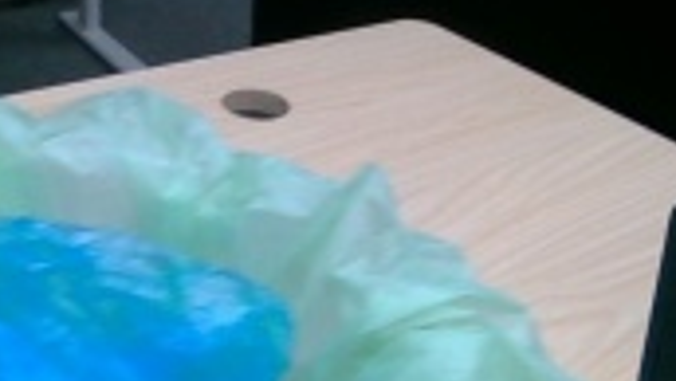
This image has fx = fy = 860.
Of the spot at (512, 265) and the spot at (387, 249), which has the smaller depth? Between the spot at (512, 265) and the spot at (387, 249), the lens is nearest to the spot at (387, 249).
Of the spot at (80, 49) and the spot at (159, 363), which has the smaller depth? Between the spot at (80, 49) and the spot at (159, 363), the lens is nearest to the spot at (159, 363).
Of the spot at (599, 292) and the spot at (371, 347), which has the smaller depth? Between the spot at (599, 292) and the spot at (371, 347), the lens is nearest to the spot at (371, 347).
How much distance separates the camera from the spot at (375, 229)? The spot at (375, 229) is at a depth of 21.1 centimeters.
